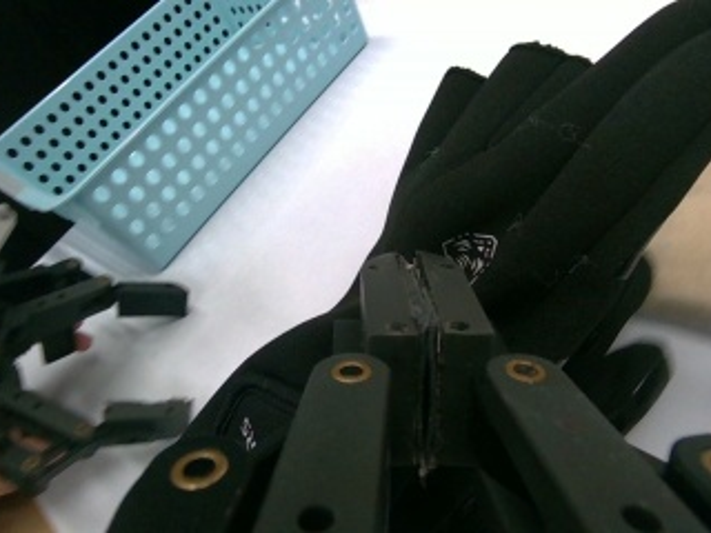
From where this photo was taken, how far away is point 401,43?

That's 39.8 cm.

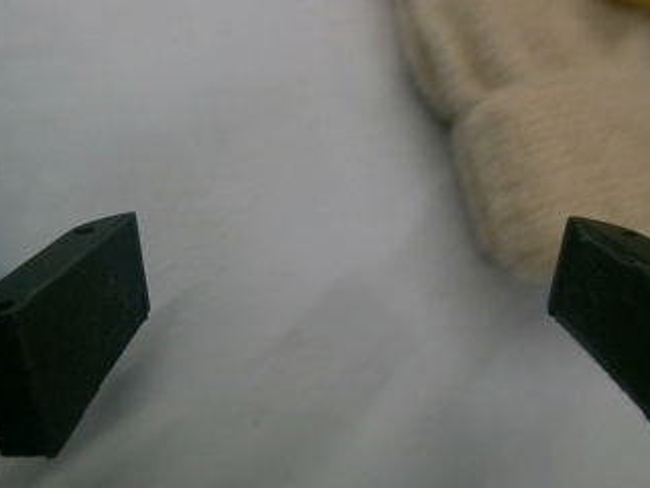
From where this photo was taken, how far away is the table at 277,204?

That's 13.5 cm.

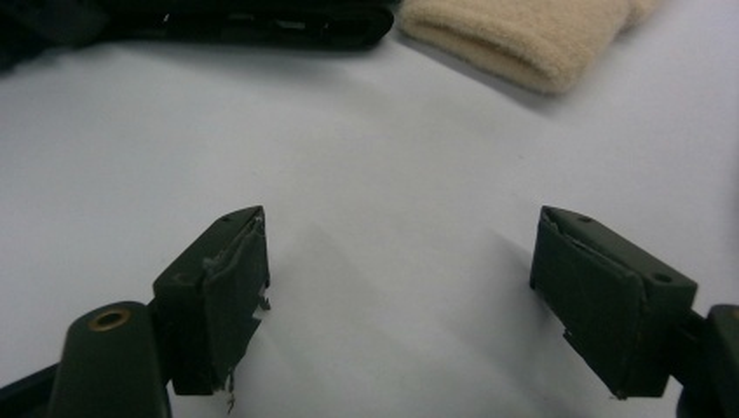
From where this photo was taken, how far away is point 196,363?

That's 6.2 cm.

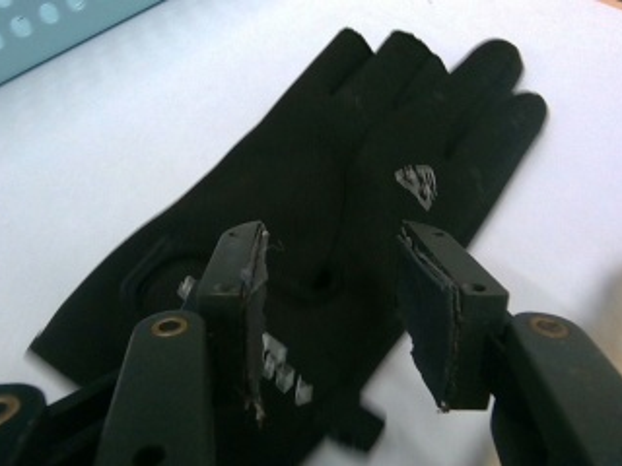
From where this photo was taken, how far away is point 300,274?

That's 14.4 cm.

